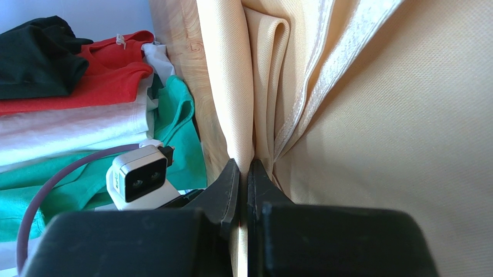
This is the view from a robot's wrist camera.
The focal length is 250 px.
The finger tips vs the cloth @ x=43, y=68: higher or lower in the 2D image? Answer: Lower
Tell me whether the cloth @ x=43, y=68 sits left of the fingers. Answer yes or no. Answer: Yes
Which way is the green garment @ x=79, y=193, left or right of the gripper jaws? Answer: Left
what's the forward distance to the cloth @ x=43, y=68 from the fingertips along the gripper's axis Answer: Roughly 154 millimetres
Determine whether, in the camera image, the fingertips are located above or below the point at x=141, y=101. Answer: Below
